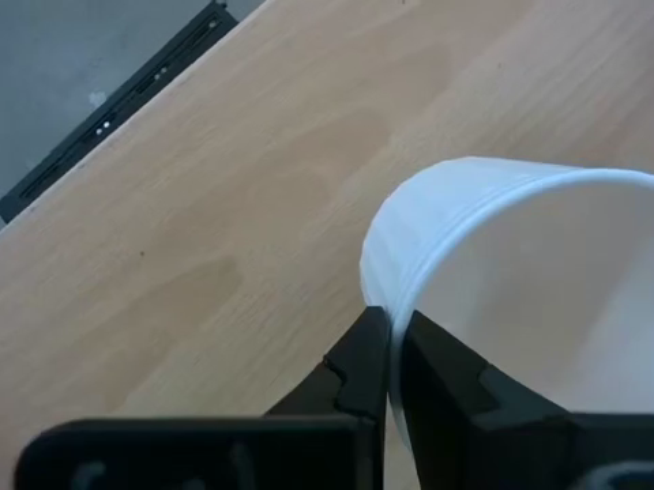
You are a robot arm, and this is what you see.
The estimated depth of the wall at (395, 320) from the camera is 9 cm.
Comparing the spot at pixel (511, 41) and the spot at pixel (87, 238), the smaller distance from the camera belongs to the spot at pixel (87, 238).
Seen from the camera, of the spot at pixel (30, 377) and the spot at pixel (97, 79) the further one is the spot at pixel (97, 79).
The range from the camera to the spot at pixel (507, 45) is 21 cm.
